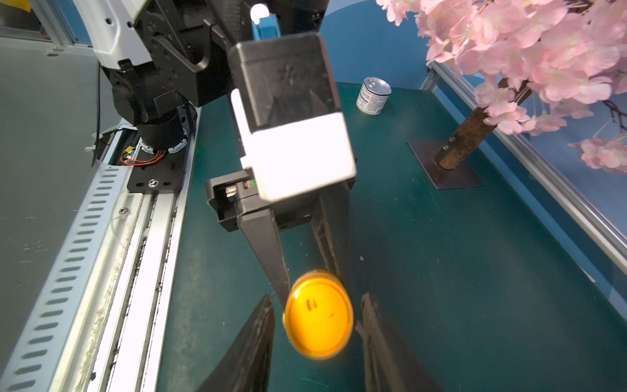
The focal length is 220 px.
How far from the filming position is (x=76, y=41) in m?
0.516

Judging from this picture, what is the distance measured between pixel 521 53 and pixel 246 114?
29.5 centimetres

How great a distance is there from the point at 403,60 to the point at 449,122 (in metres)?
0.231

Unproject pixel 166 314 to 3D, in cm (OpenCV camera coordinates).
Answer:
(-17.5, 14.4, 26.0)

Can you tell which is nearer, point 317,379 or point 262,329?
point 262,329

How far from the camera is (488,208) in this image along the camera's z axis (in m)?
0.492

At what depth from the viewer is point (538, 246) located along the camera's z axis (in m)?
0.460

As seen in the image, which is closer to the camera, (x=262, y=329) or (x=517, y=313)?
(x=262, y=329)

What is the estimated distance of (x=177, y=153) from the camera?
0.388 meters

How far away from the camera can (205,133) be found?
0.441m

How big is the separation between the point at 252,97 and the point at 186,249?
30.4cm

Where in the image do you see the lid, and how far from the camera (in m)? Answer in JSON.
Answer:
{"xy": [317, 314], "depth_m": 0.102}

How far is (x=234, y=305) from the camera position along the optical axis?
0.915ft

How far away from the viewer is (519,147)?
1.706 feet

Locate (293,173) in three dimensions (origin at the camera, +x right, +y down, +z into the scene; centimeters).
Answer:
(-0.7, -0.3, 7.3)

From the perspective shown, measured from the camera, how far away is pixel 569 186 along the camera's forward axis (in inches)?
17.70

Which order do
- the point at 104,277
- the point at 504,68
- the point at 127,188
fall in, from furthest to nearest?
the point at 127,188
the point at 104,277
the point at 504,68

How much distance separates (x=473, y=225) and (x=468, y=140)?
16.4 cm
